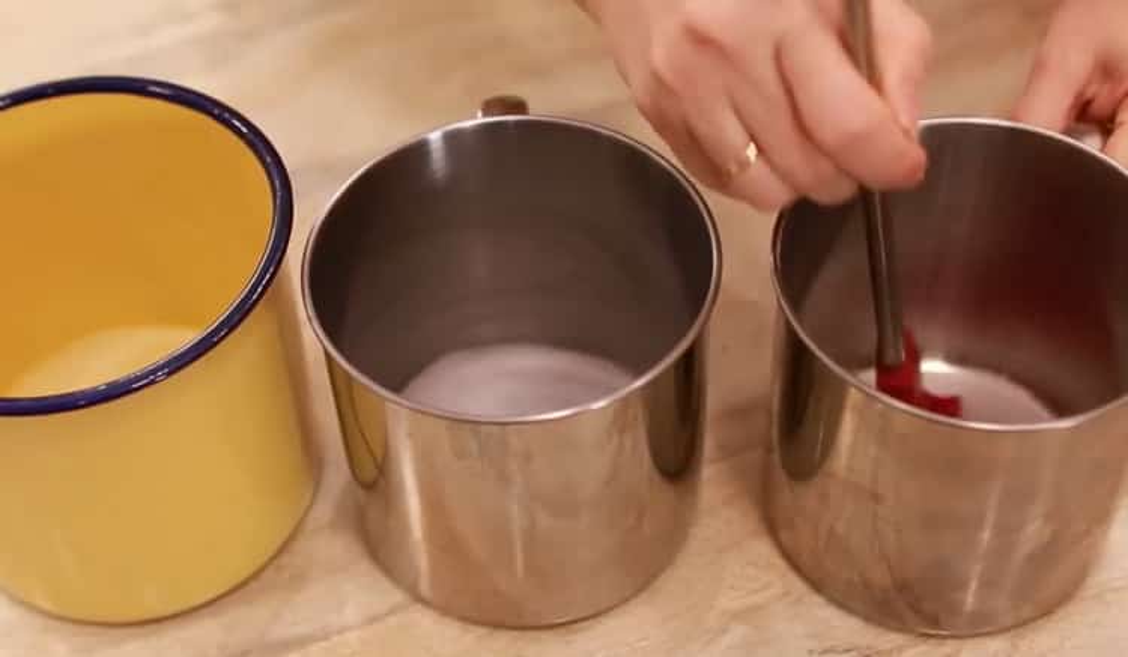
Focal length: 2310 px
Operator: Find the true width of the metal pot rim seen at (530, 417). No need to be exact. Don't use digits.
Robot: ninety-five millimetres
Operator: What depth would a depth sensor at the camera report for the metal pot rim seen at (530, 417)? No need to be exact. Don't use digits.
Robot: five hundred five millimetres
